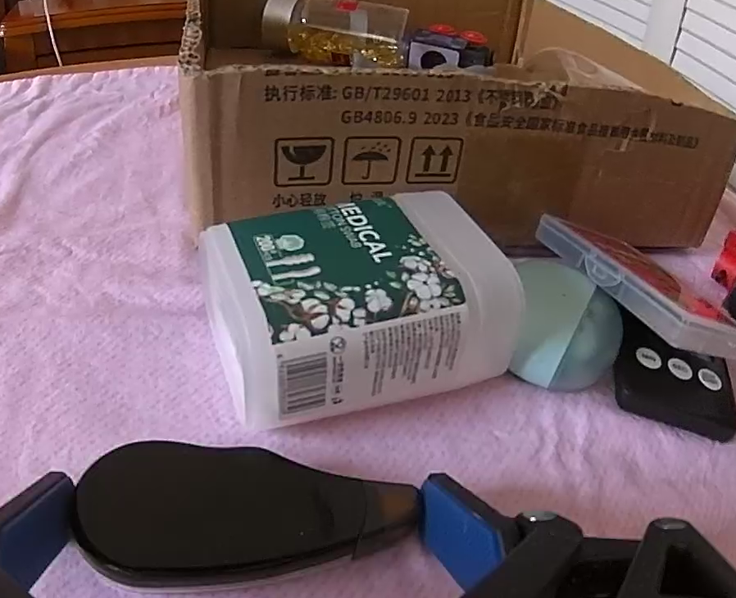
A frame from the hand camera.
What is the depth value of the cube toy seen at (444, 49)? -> roughly 35.7 cm
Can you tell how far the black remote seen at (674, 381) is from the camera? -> roughly 19.6 cm
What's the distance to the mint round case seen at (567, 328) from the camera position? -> roughly 19.0 cm
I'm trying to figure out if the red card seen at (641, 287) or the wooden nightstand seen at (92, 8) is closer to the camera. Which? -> the red card
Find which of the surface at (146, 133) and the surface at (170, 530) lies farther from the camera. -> the surface at (146, 133)
